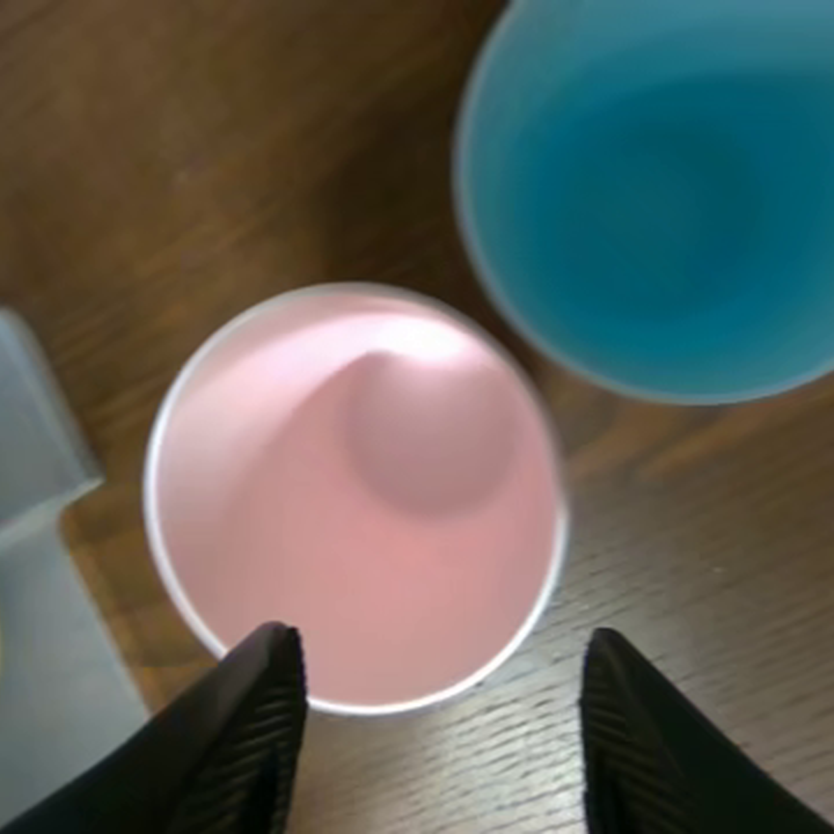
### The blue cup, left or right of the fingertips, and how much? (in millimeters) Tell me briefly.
Approximately 70 mm right.

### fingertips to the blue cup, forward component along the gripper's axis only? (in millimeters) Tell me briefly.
124 mm along the approach axis.

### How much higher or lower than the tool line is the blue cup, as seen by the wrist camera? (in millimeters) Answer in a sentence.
Go 54 mm up.

